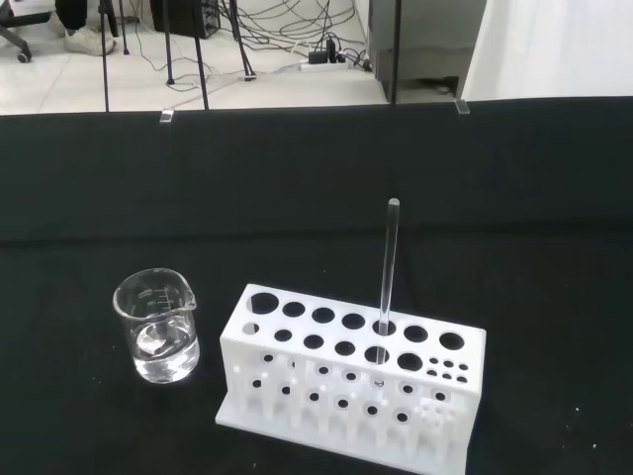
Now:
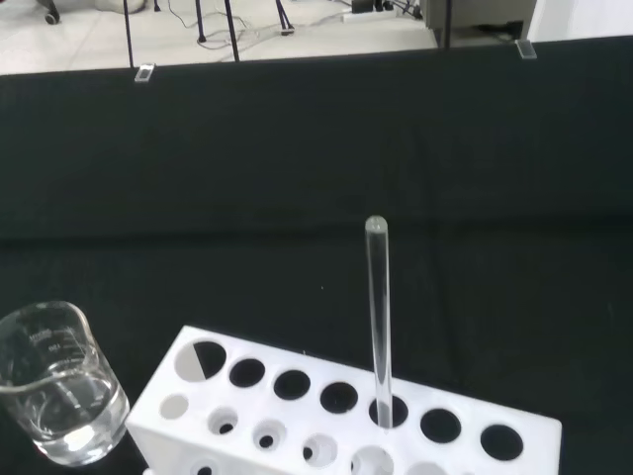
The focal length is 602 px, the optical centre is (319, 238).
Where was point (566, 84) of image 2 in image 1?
[491, 133]
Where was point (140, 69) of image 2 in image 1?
[163, 113]
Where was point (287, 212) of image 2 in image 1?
[293, 220]
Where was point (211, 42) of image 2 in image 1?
[179, 84]
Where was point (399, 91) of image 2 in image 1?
[369, 135]
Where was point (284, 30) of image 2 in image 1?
[247, 76]
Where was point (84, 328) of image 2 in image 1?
[185, 284]
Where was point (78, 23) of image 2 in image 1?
[49, 62]
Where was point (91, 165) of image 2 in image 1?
[137, 185]
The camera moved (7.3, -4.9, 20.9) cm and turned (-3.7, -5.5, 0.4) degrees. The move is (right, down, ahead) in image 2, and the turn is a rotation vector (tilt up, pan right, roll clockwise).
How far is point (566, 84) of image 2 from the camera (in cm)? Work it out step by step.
Match in image 1: (491, 133)
Lens distortion: small
With the camera's turn undone = (491, 133) rotated by (3.7, 5.5, -0.4) degrees = (557, 87)
Shift in x = 557 - 566 = -9 px, too small to triangulate
Depth by eye ≈ 71.5 cm
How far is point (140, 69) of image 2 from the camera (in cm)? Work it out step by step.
Match in image 1: (163, 113)
Lens distortion: small
With the camera's turn undone = (163, 113) rotated by (3.7, 5.5, -0.4) degrees = (220, 76)
Shift in x = 220 - 140 = 80 px
Pixels from centre = 220 - 319 = -99 px
Depth = (focal length * move right - pixels from centre * move ahead) / shift = (602 * 7.3 - (-99) * 20.9) / 80 = (4394.6 - (-2069.1)) / 80 = 6463.7 / 80 = 80.8 cm
